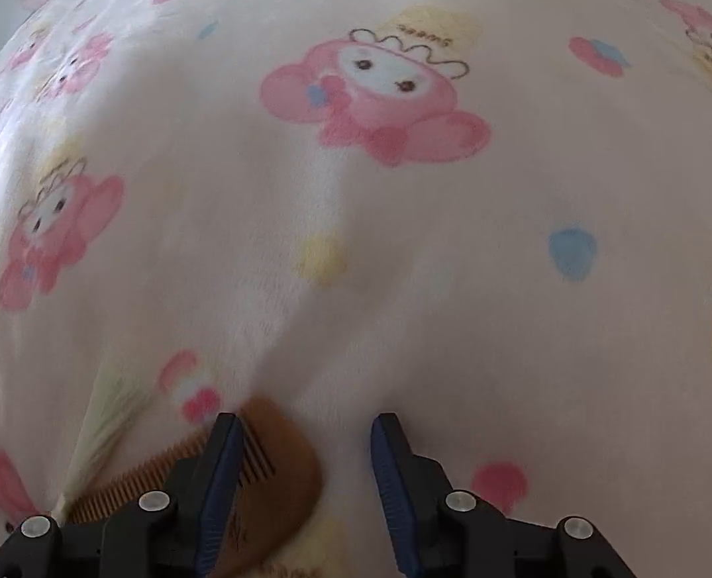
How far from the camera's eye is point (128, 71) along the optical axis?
0.657ft

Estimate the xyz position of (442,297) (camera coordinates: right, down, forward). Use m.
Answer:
(0.026, 0.002, 0.120)

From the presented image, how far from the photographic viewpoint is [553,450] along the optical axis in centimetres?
9.9

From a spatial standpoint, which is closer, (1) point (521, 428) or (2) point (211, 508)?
(2) point (211, 508)

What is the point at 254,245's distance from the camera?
136mm

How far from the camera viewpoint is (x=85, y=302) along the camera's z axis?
0.14 metres

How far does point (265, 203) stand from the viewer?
141 millimetres

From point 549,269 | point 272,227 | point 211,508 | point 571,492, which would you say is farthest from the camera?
point 272,227

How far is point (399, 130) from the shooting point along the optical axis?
0.14m

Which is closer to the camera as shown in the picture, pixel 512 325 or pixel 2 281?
pixel 512 325

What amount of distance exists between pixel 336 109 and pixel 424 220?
60 millimetres

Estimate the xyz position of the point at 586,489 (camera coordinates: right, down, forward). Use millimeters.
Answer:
(67, 54, 92)

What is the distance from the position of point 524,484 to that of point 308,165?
0.412 feet

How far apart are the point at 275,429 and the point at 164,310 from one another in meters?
0.06

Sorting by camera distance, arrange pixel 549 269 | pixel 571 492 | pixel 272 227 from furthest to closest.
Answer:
pixel 272 227
pixel 549 269
pixel 571 492

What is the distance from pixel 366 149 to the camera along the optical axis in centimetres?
14.2

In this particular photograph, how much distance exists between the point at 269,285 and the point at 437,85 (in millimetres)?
103

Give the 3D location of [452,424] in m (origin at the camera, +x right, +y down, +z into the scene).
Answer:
(0.027, 0.037, 0.107)

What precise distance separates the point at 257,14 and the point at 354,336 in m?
0.20

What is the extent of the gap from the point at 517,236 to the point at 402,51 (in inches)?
3.84

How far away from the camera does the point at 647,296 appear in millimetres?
107

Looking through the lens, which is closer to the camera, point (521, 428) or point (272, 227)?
point (521, 428)

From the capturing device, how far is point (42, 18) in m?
0.35
